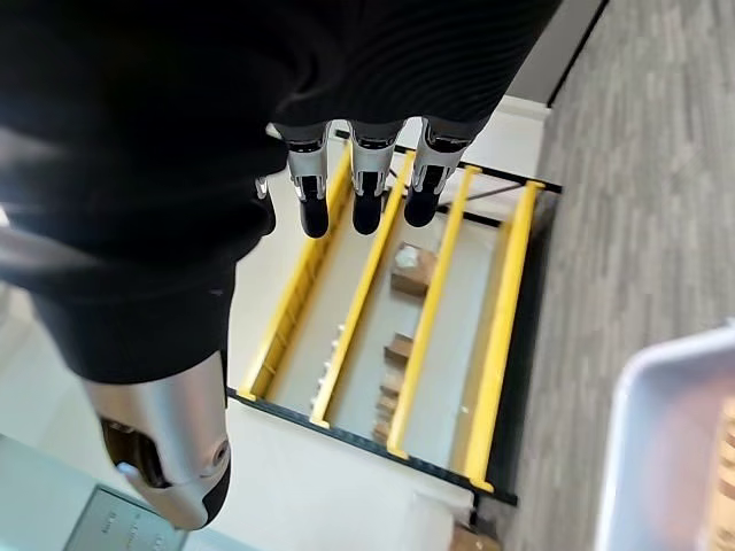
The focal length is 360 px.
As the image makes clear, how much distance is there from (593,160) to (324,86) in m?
1.60

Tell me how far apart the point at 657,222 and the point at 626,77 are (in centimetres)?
67.9

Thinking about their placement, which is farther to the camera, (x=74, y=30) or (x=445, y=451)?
(x=445, y=451)

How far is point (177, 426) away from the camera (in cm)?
6.9

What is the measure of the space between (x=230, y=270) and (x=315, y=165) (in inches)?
3.74

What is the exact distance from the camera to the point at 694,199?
2.703 feet

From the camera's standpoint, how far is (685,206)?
84.5 centimetres

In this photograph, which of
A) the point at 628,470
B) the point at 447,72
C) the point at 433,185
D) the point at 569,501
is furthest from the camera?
the point at 569,501

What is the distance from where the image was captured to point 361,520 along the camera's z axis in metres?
1.43

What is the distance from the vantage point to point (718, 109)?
0.82m

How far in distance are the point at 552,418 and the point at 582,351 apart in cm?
22.3

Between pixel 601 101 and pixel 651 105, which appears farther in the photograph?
pixel 601 101

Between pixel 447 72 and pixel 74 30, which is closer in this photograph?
pixel 74 30

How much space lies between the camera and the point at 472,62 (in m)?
0.07

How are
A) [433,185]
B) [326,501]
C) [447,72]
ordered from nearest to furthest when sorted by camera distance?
[447,72] → [433,185] → [326,501]

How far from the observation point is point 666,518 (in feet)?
1.02

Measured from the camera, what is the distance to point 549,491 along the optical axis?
1.02 m

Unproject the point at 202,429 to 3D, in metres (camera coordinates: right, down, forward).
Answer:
(-0.029, 0.027, 0.073)

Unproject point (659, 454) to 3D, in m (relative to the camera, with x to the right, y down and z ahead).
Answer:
(0.279, 0.143, 0.324)

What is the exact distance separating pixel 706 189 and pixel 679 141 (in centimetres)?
20.9

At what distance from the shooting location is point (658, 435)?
0.33 meters

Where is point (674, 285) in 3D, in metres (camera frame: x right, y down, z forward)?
(0.733, -0.020, 0.814)

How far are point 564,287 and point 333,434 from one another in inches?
40.15
